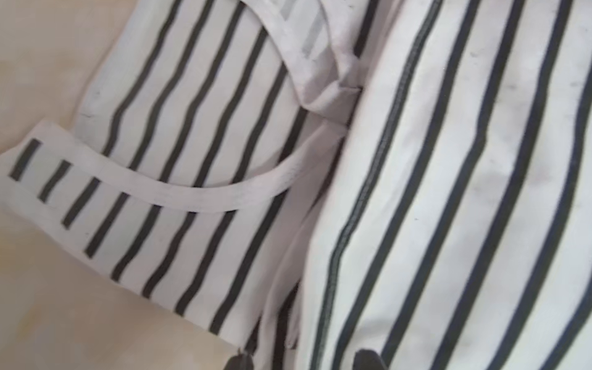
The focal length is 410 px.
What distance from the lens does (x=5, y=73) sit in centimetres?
23.9

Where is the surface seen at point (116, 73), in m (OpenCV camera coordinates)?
(-0.101, -0.059, 0.228)

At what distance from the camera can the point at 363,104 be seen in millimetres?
183

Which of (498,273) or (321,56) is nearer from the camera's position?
(498,273)

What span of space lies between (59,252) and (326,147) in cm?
14.8

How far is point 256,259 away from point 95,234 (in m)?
0.09

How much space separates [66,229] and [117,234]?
0.096 ft

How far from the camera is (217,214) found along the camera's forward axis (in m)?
0.21

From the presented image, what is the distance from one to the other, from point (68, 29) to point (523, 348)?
0.919ft

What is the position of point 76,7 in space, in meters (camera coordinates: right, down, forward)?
(-0.130, -0.099, 0.238)

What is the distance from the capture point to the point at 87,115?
22.7 centimetres

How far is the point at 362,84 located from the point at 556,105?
8.7 cm

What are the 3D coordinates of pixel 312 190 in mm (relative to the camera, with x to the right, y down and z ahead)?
(8, 2, 205)

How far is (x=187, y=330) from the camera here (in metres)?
0.21

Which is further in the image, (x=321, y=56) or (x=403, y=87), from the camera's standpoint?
(x=321, y=56)

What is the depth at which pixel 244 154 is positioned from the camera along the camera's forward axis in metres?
0.21

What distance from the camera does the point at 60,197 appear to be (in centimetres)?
22.3

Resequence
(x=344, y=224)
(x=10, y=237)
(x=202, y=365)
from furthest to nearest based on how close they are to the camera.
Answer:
1. (x=10, y=237)
2. (x=202, y=365)
3. (x=344, y=224)

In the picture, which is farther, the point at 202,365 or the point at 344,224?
the point at 202,365

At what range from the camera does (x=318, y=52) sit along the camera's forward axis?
21.3 centimetres

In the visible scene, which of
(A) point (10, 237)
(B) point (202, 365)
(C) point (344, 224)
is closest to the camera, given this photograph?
(C) point (344, 224)

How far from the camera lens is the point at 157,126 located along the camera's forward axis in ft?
0.72

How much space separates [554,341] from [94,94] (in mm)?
252
